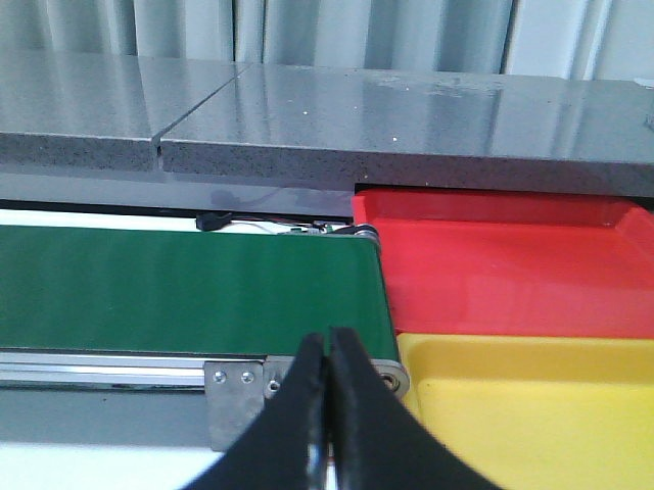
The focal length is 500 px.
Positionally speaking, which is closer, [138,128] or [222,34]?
[138,128]

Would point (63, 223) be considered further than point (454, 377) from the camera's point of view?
Yes

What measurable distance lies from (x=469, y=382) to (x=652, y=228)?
1.042 feet

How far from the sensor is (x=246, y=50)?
1.111 metres

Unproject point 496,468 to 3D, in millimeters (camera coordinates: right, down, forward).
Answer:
(101, 138, 299)

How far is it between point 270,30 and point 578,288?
862mm

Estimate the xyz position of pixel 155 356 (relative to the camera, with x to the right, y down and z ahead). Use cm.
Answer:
(-9.3, 6.9, 28.1)

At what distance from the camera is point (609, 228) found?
0.584 metres

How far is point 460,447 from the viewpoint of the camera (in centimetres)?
31.1

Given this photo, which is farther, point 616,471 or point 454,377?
point 454,377

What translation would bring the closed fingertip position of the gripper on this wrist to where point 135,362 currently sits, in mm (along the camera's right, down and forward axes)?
(-107, 40, 164)

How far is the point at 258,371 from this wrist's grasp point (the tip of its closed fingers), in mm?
174

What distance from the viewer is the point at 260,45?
1.115 m

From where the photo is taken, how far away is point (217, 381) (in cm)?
28.3

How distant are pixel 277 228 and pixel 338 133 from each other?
0.138 metres

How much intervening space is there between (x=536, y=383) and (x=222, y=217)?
36.8cm

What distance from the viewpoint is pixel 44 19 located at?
113.7 cm

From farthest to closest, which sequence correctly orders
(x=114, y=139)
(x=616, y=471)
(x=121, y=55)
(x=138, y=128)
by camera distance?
(x=121, y=55) > (x=138, y=128) > (x=114, y=139) > (x=616, y=471)

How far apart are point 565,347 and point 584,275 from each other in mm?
165

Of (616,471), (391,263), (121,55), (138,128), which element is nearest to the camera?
(616,471)

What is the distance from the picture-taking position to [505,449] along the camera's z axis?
12.24 inches

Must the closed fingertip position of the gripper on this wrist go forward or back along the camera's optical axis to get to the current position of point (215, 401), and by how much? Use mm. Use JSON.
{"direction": "forward", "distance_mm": 172}

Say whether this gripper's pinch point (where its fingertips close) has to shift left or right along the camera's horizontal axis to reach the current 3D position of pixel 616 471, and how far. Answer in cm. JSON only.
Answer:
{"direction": "right", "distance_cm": 17.0}

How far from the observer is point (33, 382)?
28.5cm

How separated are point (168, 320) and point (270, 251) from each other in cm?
10.5

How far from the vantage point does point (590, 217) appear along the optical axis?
0.581m

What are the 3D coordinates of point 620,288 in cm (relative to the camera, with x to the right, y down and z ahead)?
(27.9, 5.2, 47.8)
